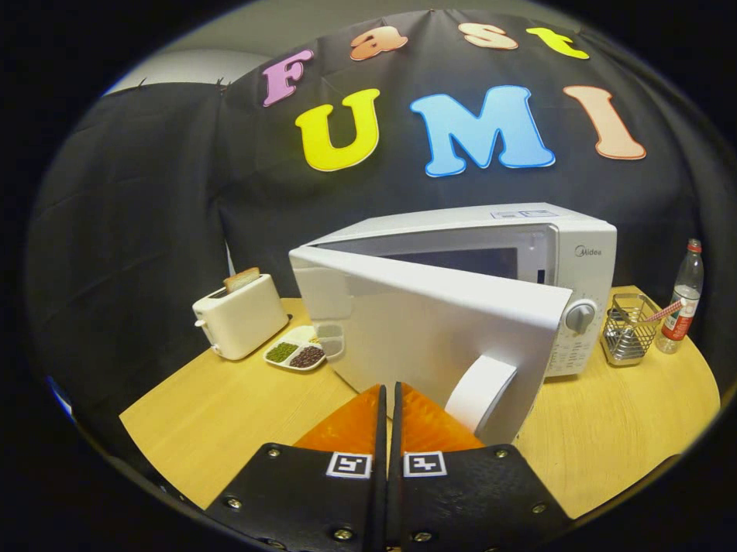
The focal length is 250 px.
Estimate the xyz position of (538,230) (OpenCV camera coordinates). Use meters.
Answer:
(0.175, -0.058, 0.218)

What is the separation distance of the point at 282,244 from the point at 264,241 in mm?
84

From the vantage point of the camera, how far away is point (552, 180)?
0.46 meters

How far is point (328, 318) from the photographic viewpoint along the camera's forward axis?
0.946ft

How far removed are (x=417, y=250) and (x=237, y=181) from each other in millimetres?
877

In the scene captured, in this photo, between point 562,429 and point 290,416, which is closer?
point 562,429

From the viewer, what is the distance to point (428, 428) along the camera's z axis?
0.291 feet

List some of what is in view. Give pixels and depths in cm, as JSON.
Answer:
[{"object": "tabletop", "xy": [218, 416], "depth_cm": 32.3}]

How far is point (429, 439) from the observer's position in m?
0.08

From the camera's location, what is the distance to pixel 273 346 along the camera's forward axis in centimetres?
53.3

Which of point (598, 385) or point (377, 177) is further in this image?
point (377, 177)

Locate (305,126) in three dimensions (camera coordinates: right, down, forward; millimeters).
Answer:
(-228, -579, 699)

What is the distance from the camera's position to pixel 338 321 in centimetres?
26.4

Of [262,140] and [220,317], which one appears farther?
[262,140]

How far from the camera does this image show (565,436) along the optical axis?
161 millimetres

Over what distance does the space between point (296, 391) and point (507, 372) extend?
38.5 centimetres

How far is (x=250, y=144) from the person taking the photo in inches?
30.45

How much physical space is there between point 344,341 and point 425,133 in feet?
2.10
